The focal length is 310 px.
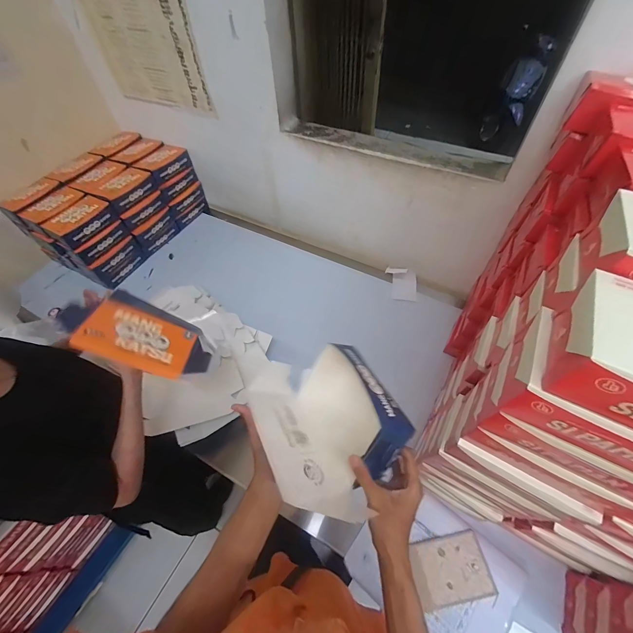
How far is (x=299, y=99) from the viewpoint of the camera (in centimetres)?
223.2

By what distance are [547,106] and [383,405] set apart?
26.20 inches

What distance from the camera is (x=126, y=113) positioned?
1.221 meters

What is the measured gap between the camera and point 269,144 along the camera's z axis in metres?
1.005

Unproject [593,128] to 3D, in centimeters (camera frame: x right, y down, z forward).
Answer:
(42.7, -29.0, 47.6)

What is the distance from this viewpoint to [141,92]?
1059mm

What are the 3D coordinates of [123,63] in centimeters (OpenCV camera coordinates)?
(-64.4, -84.7, 103.2)

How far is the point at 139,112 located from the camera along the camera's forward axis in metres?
1.181

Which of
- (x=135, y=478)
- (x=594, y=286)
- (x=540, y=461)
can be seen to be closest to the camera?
(x=594, y=286)

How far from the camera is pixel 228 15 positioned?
762mm

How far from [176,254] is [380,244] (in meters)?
0.800

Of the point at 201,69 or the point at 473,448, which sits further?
the point at 201,69

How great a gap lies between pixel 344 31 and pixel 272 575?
8.781 feet

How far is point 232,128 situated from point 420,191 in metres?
0.660

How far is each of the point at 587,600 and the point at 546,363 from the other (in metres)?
0.608

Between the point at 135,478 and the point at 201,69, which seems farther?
the point at 201,69

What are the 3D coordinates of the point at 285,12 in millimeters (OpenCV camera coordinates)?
(-76, -746, 758)

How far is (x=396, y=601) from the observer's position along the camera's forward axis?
0.356m

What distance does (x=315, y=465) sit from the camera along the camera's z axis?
1.375ft

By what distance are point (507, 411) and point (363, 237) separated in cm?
85.8

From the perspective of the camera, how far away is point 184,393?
809 millimetres

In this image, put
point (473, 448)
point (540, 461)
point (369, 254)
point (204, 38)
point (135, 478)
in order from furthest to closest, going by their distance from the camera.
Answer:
point (369, 254)
point (204, 38)
point (135, 478)
point (473, 448)
point (540, 461)

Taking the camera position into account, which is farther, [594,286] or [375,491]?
[375,491]
